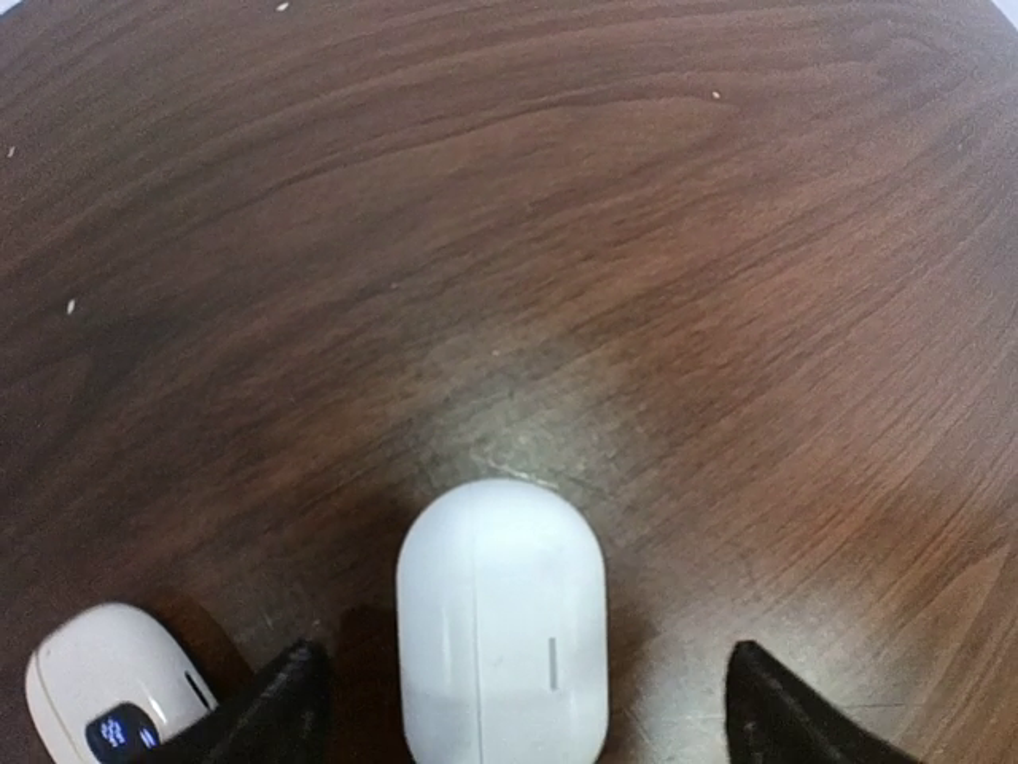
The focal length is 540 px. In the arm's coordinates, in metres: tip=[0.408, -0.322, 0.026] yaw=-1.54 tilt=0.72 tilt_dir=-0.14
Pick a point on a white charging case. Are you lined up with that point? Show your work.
White charging case: at (500, 572)
Spot straight below the gripper: (528, 675)
Offset right in the picture ~ -0.006 m
Offset up in the picture ~ 0.020 m
Picture right, in the arm's axes = (cos(yaw), sin(yaw)) = (cos(-1.54), sin(-1.54)) = (0.031, -1.000)
Picture up, in the arm's axes = (-sin(yaw), cos(yaw)) = (1.000, 0.031)
Move = offset right * picture right + offset up * picture up = -0.006 * (0.031, -1.000) + 0.020 * (1.000, 0.031) = (0.020, 0.007) m
Goal = tip + move = (0.408, -0.322) + (0.020, 0.007) = (0.428, -0.315) m
Distance to move = sqrt(0.020**2 + 0.007**2) = 0.021 m
Lined up (within 0.02 m)? 0.021 >= 0.02, so no
